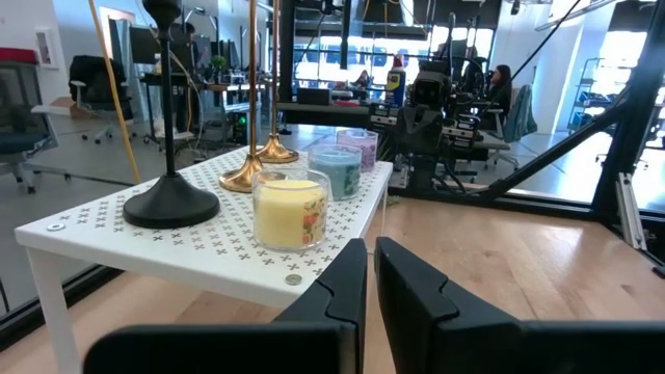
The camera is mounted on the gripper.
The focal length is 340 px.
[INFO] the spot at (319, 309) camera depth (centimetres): 6.2
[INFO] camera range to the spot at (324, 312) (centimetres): 6.1
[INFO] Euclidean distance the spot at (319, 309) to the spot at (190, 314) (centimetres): 34.4
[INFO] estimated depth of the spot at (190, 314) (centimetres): 35.2
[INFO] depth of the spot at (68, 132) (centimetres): 456.0
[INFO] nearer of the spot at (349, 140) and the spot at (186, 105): spot at (349, 140)
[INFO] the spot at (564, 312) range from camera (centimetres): 39.4
